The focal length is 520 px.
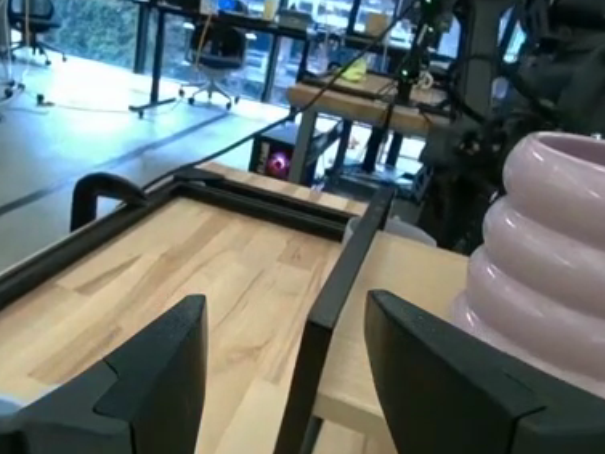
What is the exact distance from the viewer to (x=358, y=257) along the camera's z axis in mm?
259

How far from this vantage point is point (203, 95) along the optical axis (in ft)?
15.749

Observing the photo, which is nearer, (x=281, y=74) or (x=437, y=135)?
(x=437, y=135)

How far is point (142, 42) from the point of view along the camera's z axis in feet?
15.240

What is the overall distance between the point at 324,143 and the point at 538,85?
2492mm

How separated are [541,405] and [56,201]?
2.716 metres

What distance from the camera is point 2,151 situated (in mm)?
2891

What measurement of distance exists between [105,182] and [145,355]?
0.613 metres

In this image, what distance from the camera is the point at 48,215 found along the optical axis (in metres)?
2.326

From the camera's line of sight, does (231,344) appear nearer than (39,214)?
Yes

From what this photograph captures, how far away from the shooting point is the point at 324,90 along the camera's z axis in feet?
6.903

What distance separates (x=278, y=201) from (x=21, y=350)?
1.519 feet

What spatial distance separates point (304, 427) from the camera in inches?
8.60

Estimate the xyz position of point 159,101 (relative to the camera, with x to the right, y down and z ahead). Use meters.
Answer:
(-1.307, -1.140, 4.604)

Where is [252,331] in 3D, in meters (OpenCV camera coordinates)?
(-0.049, 0.099, 0.494)

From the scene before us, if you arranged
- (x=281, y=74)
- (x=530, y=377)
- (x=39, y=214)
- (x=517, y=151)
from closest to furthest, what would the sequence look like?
(x=530, y=377), (x=517, y=151), (x=39, y=214), (x=281, y=74)

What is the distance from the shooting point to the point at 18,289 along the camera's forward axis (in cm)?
44.6

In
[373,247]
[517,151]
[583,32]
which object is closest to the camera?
[517,151]

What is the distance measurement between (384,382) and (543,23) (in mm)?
457

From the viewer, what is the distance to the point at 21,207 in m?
2.326

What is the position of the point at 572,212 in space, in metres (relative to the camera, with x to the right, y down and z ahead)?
(0.097, -0.005, 0.202)

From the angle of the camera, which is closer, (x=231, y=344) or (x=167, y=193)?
(x=231, y=344)

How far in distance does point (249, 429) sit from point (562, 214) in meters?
0.270
